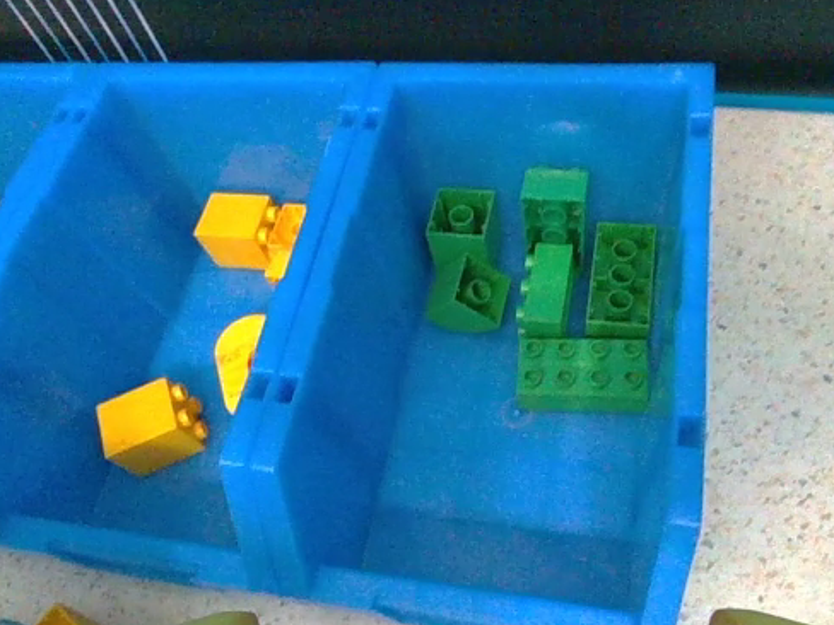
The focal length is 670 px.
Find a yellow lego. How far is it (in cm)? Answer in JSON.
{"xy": [152, 429], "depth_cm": 33.4}
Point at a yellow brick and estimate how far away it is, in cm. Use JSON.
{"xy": [233, 229], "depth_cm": 38.4}
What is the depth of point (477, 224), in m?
0.36
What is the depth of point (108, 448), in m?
0.33
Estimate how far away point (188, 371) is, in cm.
38.4
